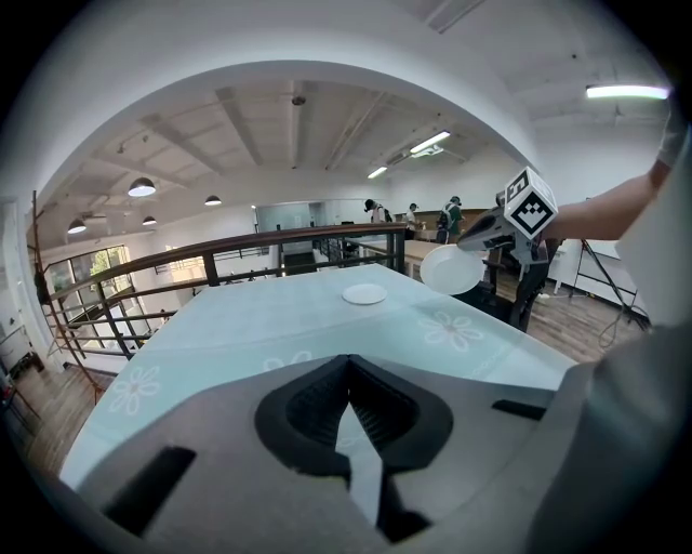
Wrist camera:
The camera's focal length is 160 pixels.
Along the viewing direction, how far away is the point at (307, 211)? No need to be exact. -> About 578 centimetres
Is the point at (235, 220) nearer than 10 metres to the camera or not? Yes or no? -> Yes
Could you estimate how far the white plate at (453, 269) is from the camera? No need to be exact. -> About 35 centimetres
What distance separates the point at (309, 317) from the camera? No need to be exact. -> About 44 centimetres
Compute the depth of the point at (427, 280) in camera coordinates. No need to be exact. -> About 40 centimetres
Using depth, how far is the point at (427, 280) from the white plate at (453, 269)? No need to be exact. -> About 7 centimetres
